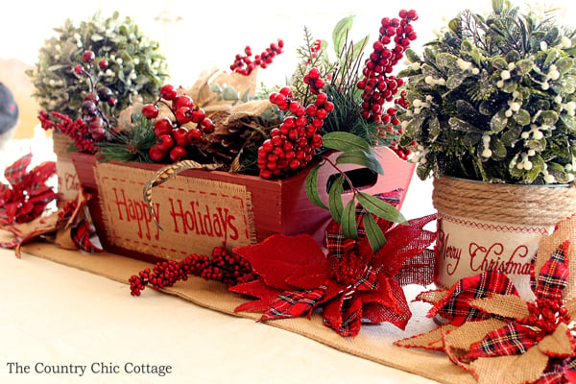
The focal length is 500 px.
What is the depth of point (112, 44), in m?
1.005
